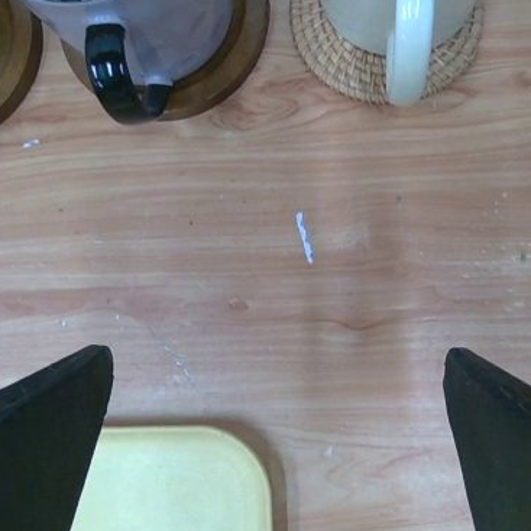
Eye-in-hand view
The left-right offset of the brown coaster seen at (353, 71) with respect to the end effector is 3 cm right.
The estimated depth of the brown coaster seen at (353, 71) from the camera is 28 cm.
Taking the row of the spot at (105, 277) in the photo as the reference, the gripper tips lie below it.
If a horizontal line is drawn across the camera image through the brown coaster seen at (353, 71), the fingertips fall below it.
